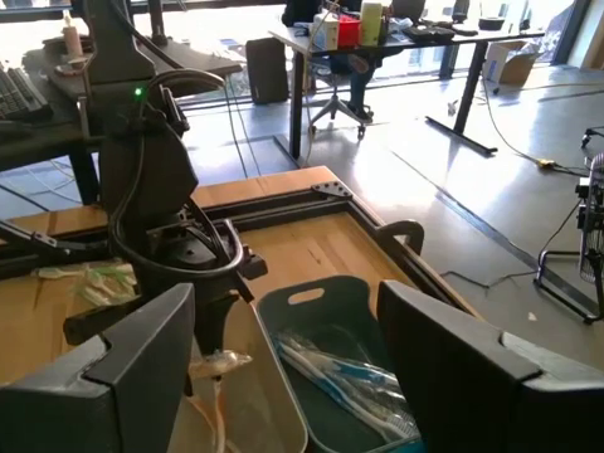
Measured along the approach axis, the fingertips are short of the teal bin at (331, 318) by 35 cm.
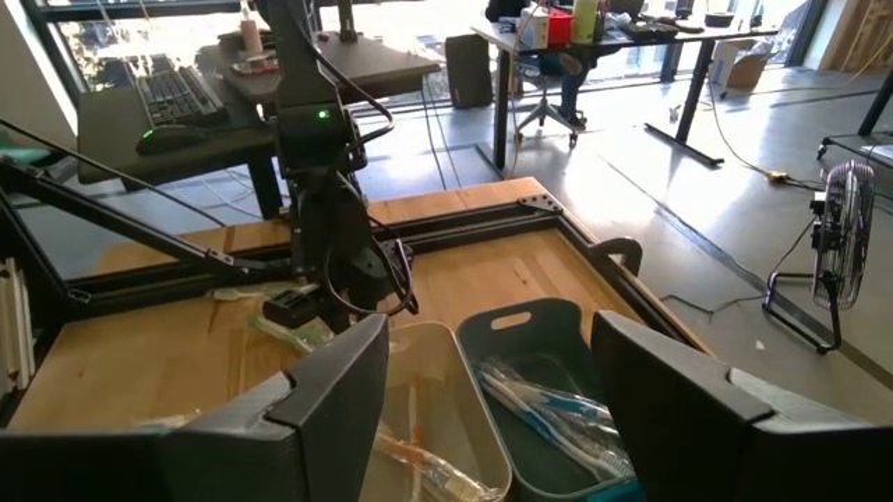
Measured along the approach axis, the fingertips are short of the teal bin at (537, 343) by 35 cm.
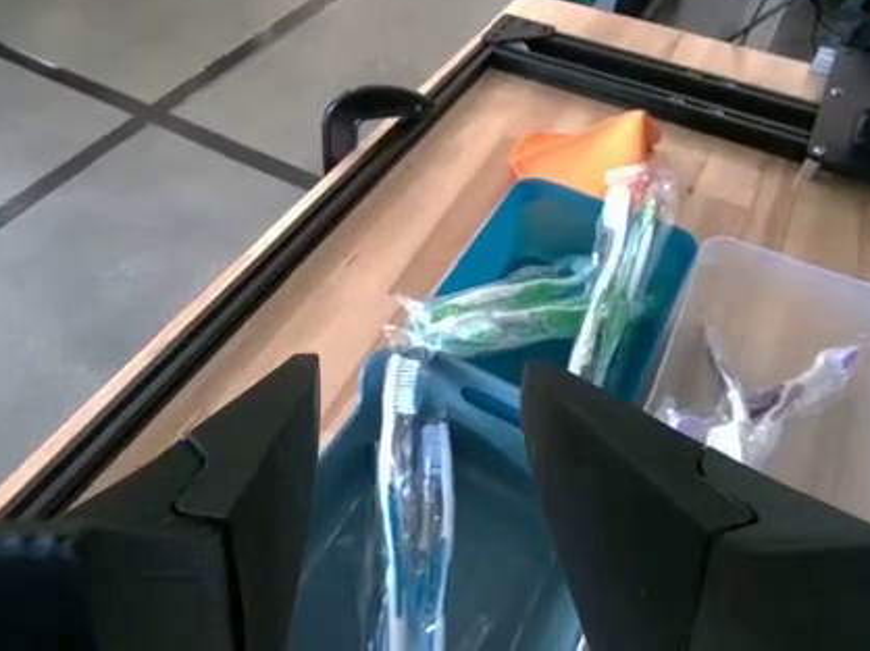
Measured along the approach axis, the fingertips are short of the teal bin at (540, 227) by 38 cm.
